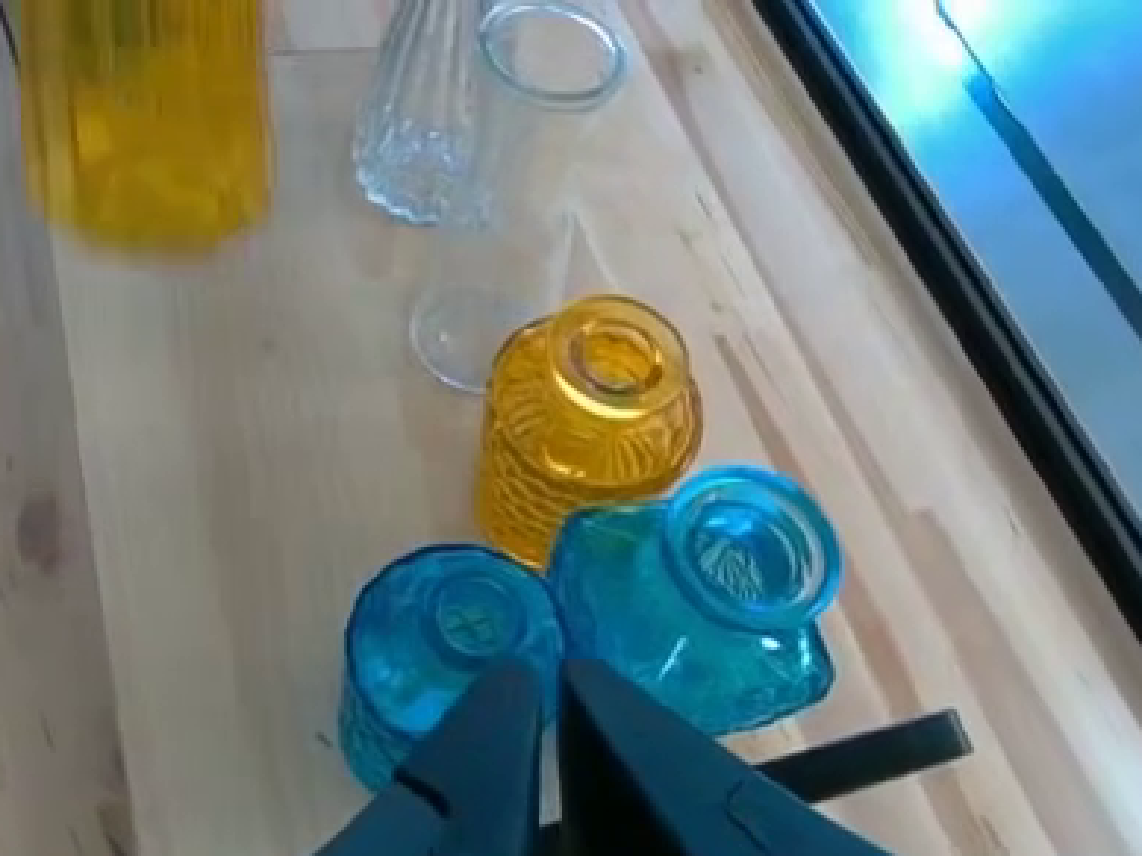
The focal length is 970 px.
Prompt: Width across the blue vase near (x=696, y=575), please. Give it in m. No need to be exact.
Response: about 0.07m

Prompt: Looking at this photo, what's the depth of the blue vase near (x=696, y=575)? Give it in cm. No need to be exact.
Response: about 24cm

